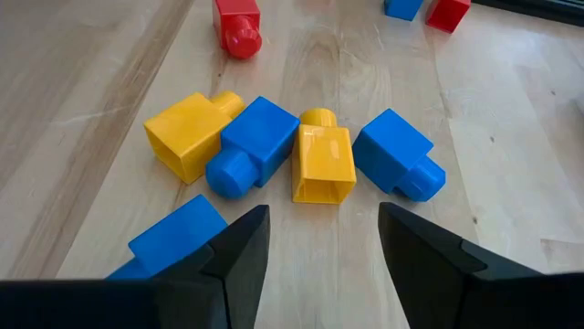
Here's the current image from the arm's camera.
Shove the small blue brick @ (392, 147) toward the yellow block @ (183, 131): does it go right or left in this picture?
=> Left
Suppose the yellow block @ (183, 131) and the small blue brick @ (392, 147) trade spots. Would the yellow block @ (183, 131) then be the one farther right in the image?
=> Yes
